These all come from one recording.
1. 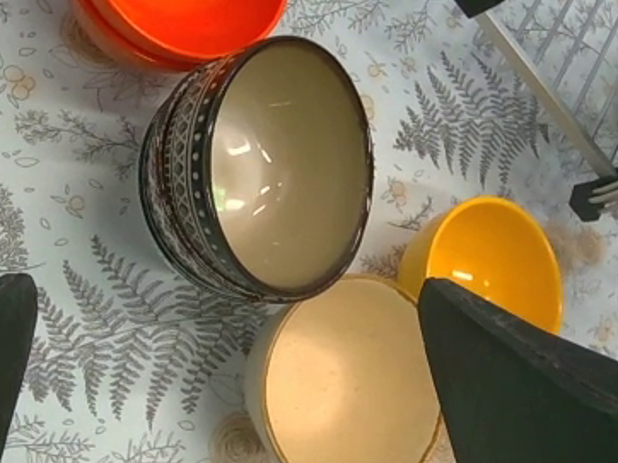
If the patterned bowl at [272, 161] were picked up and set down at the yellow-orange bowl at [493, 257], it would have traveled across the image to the right.
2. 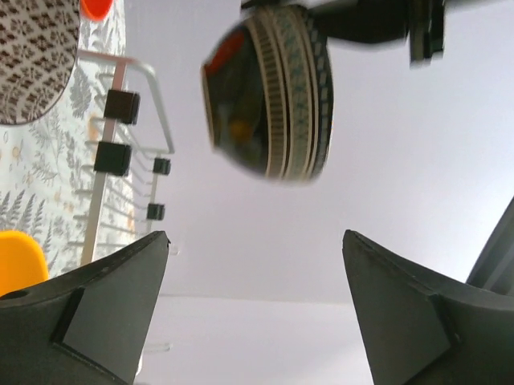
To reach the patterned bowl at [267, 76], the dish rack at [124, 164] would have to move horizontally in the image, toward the right.
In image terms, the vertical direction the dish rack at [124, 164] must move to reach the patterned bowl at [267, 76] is up.
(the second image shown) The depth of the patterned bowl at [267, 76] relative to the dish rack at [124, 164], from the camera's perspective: closer.
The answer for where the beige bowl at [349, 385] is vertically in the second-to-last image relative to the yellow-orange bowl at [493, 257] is down.
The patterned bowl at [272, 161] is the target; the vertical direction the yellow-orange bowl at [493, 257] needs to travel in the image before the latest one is up.
